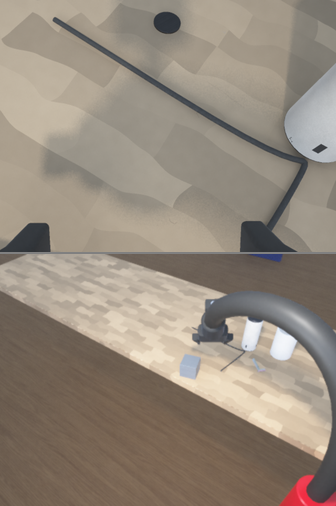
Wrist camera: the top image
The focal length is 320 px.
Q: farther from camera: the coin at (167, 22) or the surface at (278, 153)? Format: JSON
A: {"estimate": "coin at (167, 22)"}
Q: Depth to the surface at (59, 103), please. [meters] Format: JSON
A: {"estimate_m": 0.248}
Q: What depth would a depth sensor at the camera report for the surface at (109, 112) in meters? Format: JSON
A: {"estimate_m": 0.250}
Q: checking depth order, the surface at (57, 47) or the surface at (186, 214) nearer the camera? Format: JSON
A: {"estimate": "surface at (186, 214)"}
